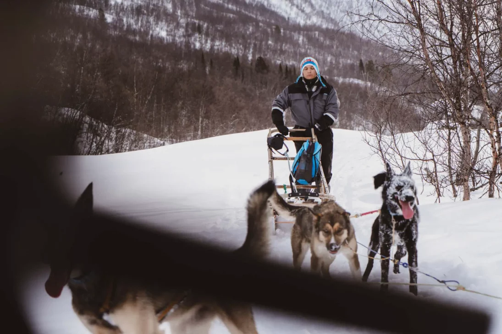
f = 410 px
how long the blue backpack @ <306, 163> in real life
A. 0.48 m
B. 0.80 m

A

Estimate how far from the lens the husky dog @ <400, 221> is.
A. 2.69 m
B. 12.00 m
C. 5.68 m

A

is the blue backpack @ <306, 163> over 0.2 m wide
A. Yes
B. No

A

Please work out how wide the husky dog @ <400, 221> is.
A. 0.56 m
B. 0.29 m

B

